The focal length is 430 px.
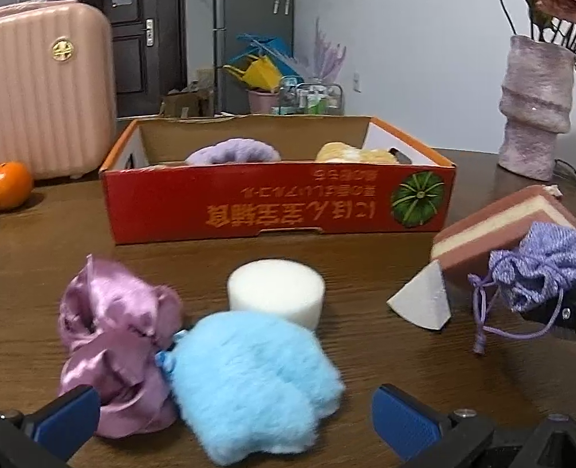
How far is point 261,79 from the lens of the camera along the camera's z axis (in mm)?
2598

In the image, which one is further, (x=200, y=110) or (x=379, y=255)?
(x=200, y=110)

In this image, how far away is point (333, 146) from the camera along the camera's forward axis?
464 millimetres

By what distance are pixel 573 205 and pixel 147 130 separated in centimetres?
63.7

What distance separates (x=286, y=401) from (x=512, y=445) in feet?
0.396

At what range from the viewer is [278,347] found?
0.684 feet

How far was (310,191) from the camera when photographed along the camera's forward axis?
1.226ft

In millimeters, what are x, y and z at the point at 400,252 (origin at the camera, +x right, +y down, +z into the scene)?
(102, 15, 379)

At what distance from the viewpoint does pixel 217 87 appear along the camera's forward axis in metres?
2.999

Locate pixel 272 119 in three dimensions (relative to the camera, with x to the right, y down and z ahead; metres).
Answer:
(-0.018, -0.154, 0.561)

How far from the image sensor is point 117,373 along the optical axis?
0.540ft

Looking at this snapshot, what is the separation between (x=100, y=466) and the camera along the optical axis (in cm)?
16.8

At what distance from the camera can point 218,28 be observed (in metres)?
2.763

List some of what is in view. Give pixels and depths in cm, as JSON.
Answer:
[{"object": "white wedge sponge", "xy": [420, 298], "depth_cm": 28.0}, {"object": "pouch", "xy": [555, 267], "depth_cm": 18.0}, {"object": "mauve satin scrunchie", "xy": [114, 335], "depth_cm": 18.3}, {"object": "blue fluffy ball", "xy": [251, 387], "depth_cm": 18.3}, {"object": "red cardboard box", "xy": [274, 209], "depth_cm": 37.6}, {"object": "pink suitcase", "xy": [11, 89], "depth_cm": 42.8}]

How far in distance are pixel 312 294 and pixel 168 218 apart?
0.165 metres

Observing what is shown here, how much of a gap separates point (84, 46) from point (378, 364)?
466 millimetres

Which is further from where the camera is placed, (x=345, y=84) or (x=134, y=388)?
(x=345, y=84)
